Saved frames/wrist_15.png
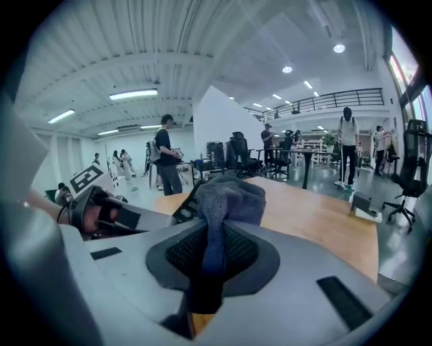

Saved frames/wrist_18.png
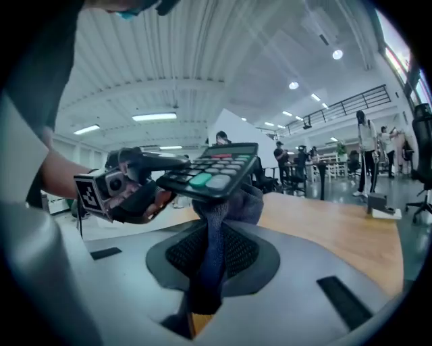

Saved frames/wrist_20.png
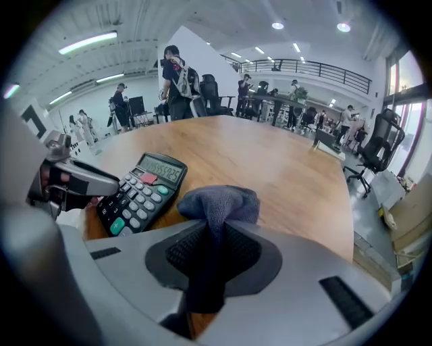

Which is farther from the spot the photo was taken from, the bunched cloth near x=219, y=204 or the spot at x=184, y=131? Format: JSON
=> {"answer": "spot at x=184, y=131"}
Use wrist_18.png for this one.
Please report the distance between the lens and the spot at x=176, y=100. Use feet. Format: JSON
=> {"answer_ft": 7.4}
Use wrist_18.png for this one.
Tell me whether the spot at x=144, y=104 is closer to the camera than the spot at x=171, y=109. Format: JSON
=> {"answer": true}
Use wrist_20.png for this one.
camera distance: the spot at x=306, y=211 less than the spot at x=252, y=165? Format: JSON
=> {"answer": true}
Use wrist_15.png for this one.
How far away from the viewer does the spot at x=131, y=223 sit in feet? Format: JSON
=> {"answer_ft": 0.3}
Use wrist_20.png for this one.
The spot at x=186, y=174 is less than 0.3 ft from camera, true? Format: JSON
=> {"answer": false}
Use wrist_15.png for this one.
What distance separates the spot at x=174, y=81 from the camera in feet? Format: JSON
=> {"answer_ft": 6.5}
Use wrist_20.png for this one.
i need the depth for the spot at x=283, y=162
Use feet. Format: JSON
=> {"answer_ft": 0.8}
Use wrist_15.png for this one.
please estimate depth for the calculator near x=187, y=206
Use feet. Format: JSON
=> {"answer_ft": 0.5}
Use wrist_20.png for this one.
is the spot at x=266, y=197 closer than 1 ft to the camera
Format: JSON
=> {"answer": true}
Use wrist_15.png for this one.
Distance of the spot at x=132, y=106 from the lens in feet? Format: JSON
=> {"answer_ft": 8.1}
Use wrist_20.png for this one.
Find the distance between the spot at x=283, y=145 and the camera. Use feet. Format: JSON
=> {"answer_ft": 1.2}
